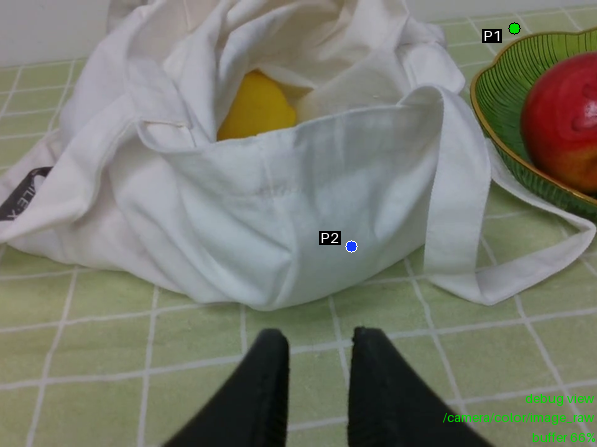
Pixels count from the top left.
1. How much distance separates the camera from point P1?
55.6 centimeters
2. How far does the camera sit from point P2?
28.4 centimeters
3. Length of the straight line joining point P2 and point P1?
38.8 centimeters
